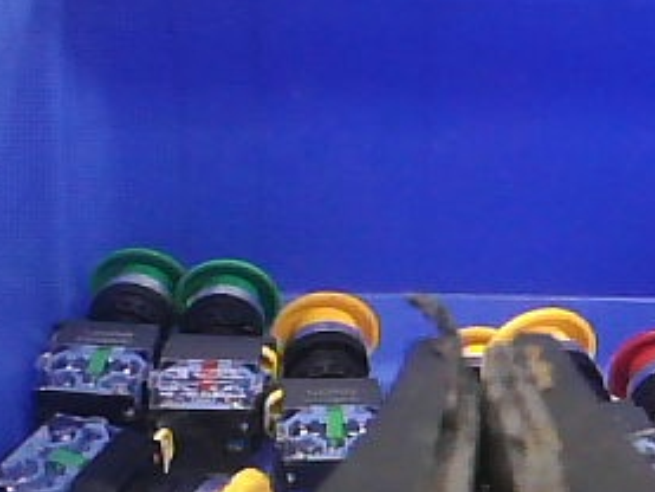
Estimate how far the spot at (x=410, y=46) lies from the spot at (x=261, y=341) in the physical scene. Close to 12.0 centimetres.
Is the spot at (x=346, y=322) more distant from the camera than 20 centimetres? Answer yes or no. yes
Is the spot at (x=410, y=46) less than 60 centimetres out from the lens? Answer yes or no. yes
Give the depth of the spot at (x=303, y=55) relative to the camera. Looks like 42.9 centimetres.
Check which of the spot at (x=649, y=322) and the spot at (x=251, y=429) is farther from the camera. The spot at (x=649, y=322) lies farther out.
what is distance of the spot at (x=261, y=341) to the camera 41.0 centimetres or so.
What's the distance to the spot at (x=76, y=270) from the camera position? 44.5 centimetres from the camera.
